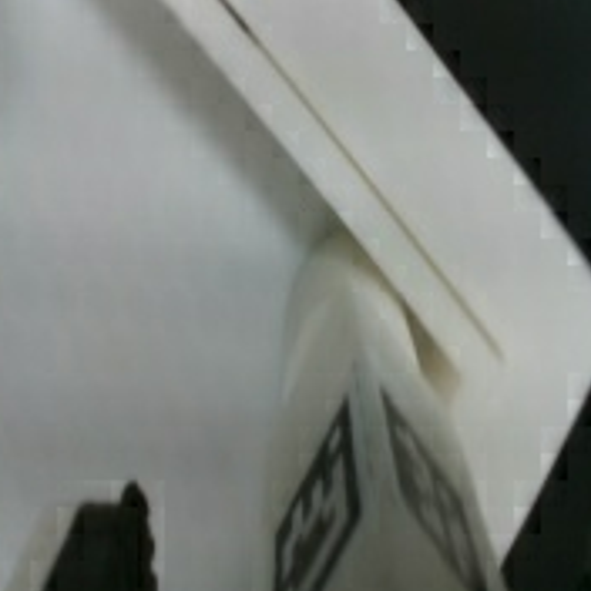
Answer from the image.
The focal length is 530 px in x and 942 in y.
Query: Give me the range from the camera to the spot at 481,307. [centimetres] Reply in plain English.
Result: The depth of the spot at 481,307 is 12.0 cm.
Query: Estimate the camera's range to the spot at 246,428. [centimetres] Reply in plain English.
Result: The distance between the lens and the spot at 246,428 is 15.6 cm.
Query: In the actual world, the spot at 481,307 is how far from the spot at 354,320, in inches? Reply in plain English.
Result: The distance from the spot at 481,307 to the spot at 354,320 is 1.4 in.
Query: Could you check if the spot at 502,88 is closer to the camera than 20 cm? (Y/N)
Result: Y.
